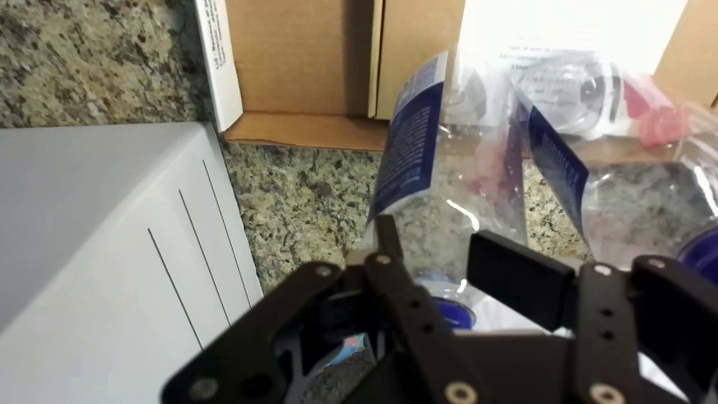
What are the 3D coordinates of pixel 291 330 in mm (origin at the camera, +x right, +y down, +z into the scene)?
(-16, 30, 96)

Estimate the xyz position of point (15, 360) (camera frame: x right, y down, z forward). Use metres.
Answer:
(-0.128, 0.059, 0.153)

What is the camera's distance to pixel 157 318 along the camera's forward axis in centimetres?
24.2

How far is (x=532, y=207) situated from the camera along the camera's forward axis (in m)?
0.36

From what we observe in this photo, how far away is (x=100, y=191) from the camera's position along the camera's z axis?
0.767 feet

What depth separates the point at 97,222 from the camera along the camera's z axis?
20.6 centimetres

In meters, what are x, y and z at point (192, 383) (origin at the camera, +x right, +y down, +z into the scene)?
(-0.032, 0.035, 0.079)

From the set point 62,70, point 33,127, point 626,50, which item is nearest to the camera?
point 626,50

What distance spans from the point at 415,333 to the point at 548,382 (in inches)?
1.08

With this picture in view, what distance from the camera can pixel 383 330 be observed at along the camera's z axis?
10.3cm

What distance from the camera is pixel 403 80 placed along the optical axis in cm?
27.4

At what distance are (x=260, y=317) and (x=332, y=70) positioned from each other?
0.761ft

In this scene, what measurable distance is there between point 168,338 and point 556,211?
1.050 ft

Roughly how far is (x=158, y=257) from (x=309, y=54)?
6.58 inches

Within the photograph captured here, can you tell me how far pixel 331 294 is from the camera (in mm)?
113

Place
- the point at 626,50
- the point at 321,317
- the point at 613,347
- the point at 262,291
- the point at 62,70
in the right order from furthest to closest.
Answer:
the point at 262,291 → the point at 62,70 → the point at 626,50 → the point at 321,317 → the point at 613,347

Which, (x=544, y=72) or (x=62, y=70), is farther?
(x=62, y=70)

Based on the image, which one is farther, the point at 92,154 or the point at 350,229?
the point at 350,229

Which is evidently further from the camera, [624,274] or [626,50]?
[626,50]

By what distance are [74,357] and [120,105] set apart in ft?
0.69

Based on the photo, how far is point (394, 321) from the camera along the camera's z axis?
0.09 m

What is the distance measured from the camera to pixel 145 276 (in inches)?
9.08

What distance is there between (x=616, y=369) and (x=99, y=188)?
256 millimetres
